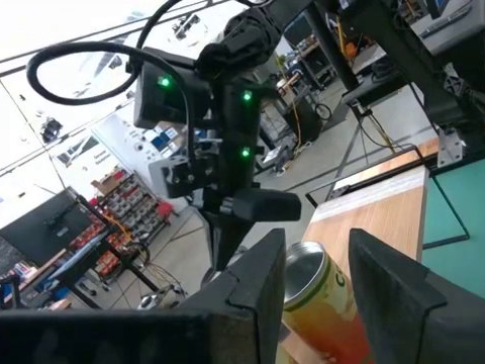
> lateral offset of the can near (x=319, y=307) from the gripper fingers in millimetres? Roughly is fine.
13 mm to the right
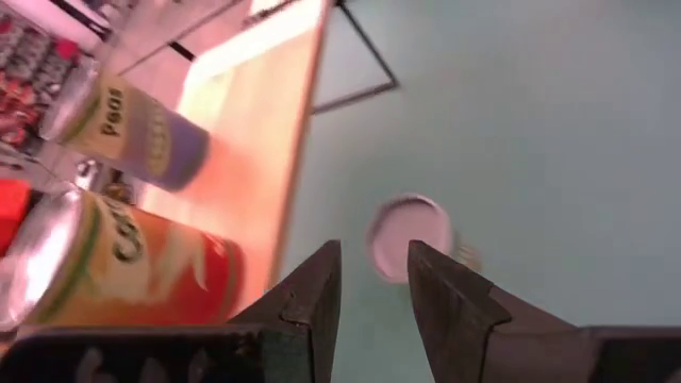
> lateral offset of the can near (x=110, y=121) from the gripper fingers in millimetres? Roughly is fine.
179 mm to the left
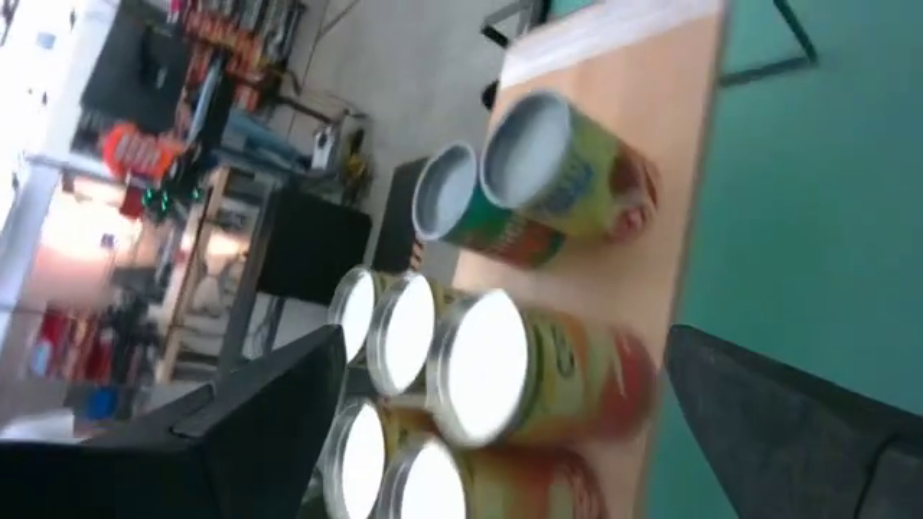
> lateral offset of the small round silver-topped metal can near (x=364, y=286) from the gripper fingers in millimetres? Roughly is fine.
79 mm to the left
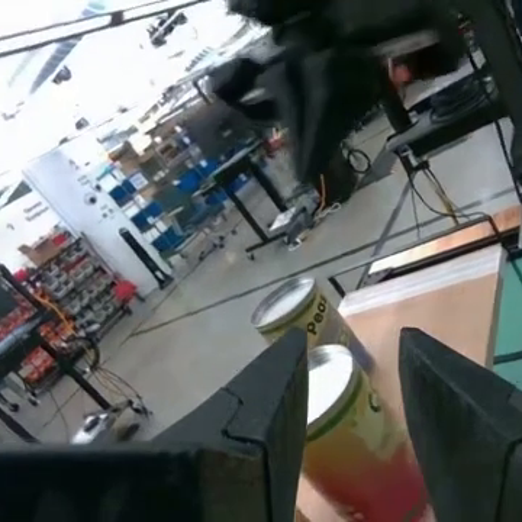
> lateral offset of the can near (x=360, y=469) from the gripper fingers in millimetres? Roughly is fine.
16 mm to the right
